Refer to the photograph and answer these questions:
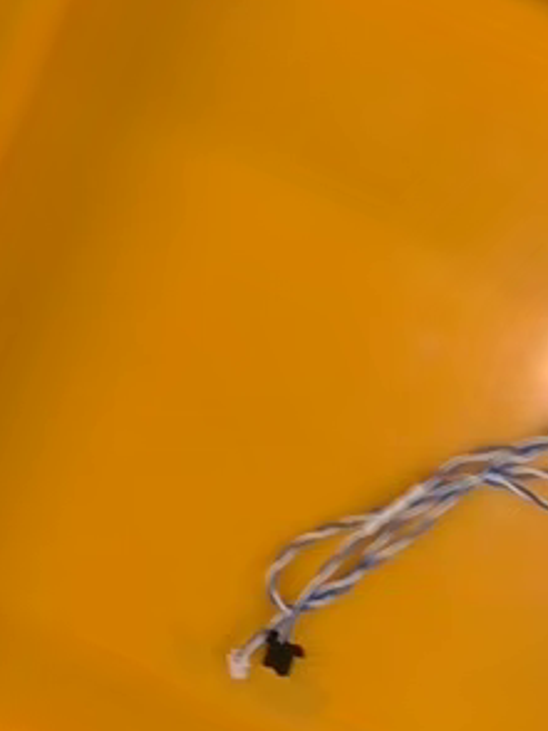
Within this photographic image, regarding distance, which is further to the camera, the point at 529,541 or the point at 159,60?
the point at 529,541

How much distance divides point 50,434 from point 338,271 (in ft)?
0.300

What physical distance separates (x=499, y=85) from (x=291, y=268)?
0.238 ft

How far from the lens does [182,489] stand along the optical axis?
276 millimetres

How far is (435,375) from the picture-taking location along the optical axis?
0.282 metres

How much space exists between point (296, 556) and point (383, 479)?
33 mm

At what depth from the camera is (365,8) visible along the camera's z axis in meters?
0.270

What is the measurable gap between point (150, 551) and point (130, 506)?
0.014 metres

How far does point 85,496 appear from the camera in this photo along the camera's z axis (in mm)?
273

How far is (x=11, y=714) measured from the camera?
27.7cm

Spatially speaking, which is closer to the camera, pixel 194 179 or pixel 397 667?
pixel 194 179

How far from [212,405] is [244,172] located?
0.208 ft

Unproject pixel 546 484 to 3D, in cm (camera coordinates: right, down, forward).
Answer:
(7.8, 3.5, 28.8)

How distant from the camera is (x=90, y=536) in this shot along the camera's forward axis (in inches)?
10.81

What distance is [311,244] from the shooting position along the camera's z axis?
0.899 feet

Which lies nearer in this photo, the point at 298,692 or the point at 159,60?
the point at 159,60

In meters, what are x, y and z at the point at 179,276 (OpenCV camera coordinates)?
(-0.026, -0.024, 0.271)

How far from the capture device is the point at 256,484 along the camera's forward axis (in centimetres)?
27.9

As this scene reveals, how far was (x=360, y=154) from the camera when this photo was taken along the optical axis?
0.897ft

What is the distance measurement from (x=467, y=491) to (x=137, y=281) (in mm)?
111

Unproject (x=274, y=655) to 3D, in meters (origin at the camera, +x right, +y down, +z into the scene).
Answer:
(0.000, 0.084, 0.279)
